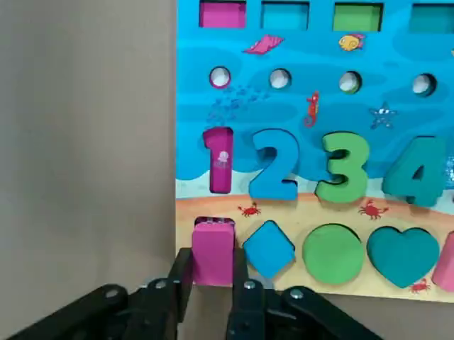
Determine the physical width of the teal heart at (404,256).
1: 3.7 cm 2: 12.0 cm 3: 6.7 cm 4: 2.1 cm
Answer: 1: 3.7 cm
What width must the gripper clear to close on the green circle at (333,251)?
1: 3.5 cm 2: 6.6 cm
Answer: 1: 3.5 cm
